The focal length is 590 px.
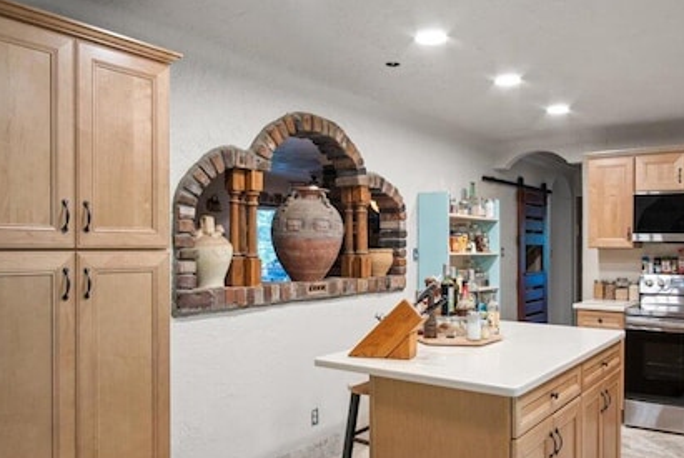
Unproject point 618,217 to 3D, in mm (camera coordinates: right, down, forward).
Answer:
(2343, -100, 4823)

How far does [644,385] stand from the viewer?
13.9ft

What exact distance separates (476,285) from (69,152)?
3801 millimetres

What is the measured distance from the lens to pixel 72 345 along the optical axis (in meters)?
2.24

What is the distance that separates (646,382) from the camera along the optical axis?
4.25m

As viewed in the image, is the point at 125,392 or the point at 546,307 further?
the point at 546,307

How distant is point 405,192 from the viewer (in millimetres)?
4653

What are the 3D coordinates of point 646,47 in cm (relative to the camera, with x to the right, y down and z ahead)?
(161, -96, 303)

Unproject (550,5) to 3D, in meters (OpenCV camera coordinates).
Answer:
(0.91, -0.97, 2.56)

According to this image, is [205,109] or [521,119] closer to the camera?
[205,109]

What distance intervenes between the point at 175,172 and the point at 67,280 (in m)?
0.95

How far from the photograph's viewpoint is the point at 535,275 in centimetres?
701

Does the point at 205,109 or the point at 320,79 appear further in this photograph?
the point at 320,79

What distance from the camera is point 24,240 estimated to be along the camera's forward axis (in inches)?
84.1

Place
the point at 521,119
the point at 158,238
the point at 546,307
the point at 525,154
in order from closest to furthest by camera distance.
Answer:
the point at 158,238, the point at 521,119, the point at 525,154, the point at 546,307

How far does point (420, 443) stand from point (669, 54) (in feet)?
8.18

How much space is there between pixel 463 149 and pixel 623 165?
1406 mm

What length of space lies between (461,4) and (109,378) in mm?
2099

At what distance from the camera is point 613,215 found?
485 cm

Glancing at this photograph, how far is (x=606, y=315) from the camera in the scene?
14.9 ft

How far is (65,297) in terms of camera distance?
87.8 inches

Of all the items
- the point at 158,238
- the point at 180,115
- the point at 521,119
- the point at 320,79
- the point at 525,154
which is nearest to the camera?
the point at 158,238

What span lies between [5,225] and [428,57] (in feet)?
7.29
